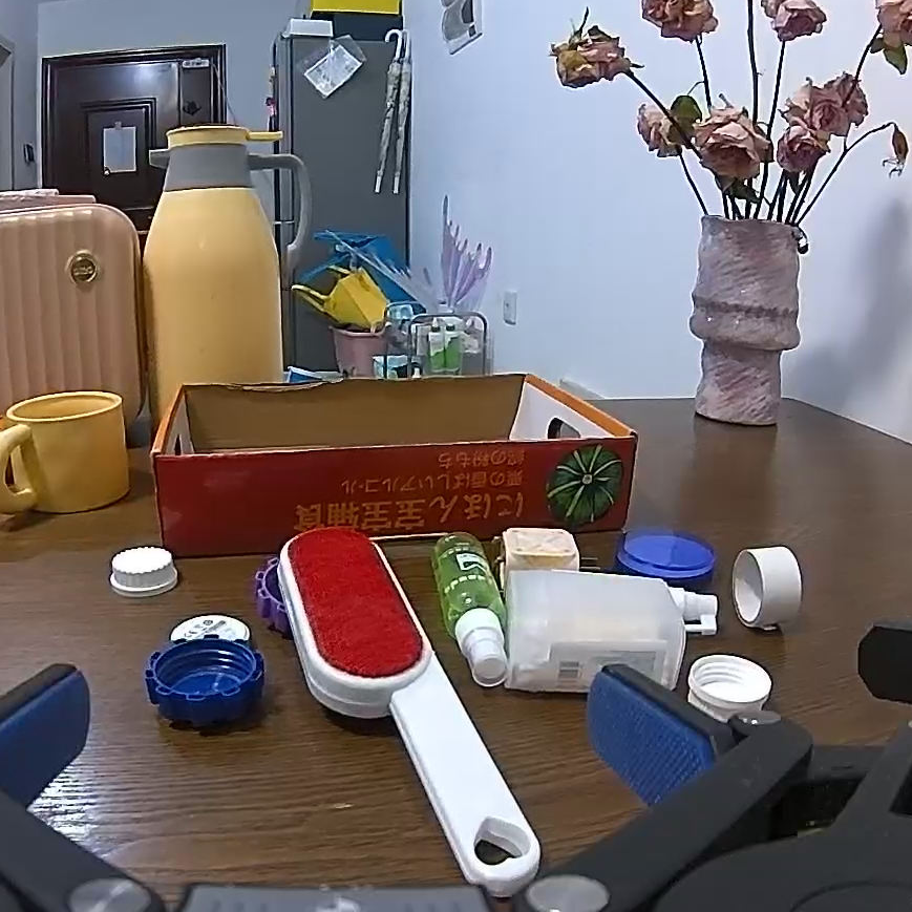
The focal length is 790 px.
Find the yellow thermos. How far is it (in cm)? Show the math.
Pixel: (214, 282)
Opposite edges: (144, 285), (288, 289)
Span in pixels = √((288 − 144)² + (289 − 285)²) = 144 px
True span ≈ 14.4 cm
Depth = focal length × true span / span in pixels = 790 × 14.4 / 144 = 79.0 cm
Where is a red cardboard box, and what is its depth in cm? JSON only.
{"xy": [393, 487], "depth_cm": 50.5}
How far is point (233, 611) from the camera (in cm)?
43.8
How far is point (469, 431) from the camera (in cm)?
73.9
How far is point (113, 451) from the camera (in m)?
0.603
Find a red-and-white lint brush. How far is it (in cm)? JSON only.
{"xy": [377, 639], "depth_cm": 33.9}
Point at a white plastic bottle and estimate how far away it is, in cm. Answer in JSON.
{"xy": [592, 629], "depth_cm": 33.8}
